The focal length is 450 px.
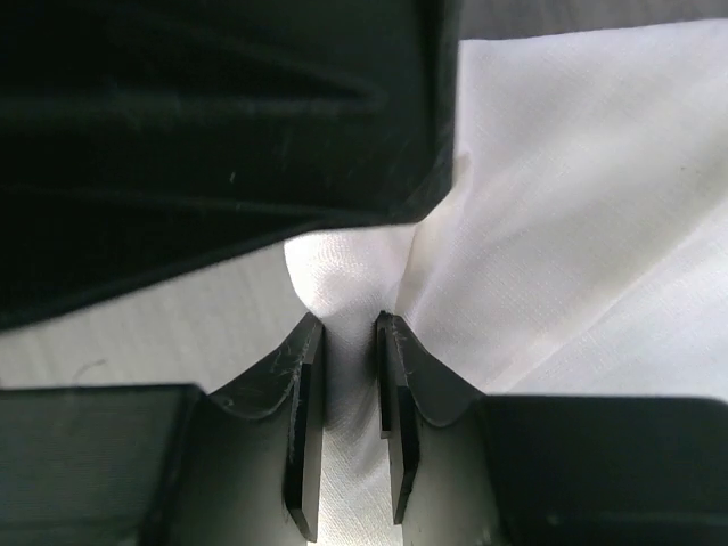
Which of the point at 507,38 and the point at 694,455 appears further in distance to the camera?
the point at 507,38

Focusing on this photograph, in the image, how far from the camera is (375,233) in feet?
0.419

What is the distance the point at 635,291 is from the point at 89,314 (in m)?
0.210

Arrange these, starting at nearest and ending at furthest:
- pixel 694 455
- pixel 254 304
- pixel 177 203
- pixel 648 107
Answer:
pixel 694 455 < pixel 177 203 < pixel 648 107 < pixel 254 304

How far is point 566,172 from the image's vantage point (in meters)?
0.132

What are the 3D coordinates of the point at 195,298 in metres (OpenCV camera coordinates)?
(-0.067, 0.010, 0.177)

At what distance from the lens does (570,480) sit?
0.030 meters

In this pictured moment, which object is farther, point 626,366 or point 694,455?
point 626,366

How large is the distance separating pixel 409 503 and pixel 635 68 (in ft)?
0.424

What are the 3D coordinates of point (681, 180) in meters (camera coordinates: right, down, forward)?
(0.091, -0.026, 0.126)

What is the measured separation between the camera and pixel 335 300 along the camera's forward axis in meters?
0.127

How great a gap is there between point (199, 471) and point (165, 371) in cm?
15.6

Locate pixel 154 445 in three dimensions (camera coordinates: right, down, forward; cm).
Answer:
(-1.7, 1.4, 3.7)

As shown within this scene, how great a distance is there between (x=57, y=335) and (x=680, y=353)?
24.2 cm

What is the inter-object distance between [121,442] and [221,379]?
154mm

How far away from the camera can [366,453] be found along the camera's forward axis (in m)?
0.151

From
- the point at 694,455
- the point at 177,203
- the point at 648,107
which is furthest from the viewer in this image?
the point at 648,107

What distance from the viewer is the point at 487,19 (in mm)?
136

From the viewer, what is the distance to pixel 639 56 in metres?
0.124

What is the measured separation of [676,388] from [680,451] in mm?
126

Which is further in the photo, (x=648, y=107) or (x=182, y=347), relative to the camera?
(x=182, y=347)

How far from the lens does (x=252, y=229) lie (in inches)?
2.44

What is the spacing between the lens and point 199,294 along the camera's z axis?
176 millimetres
